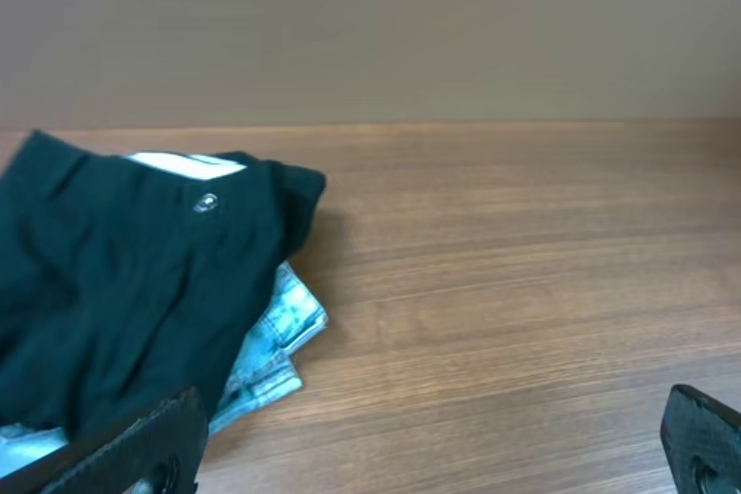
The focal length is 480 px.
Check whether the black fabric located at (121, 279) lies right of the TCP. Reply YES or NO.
NO
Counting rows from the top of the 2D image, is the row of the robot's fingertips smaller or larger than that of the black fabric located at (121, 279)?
larger
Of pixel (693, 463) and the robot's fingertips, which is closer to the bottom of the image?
pixel (693, 463)
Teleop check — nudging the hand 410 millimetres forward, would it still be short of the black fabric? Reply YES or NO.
NO
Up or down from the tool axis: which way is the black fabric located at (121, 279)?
down
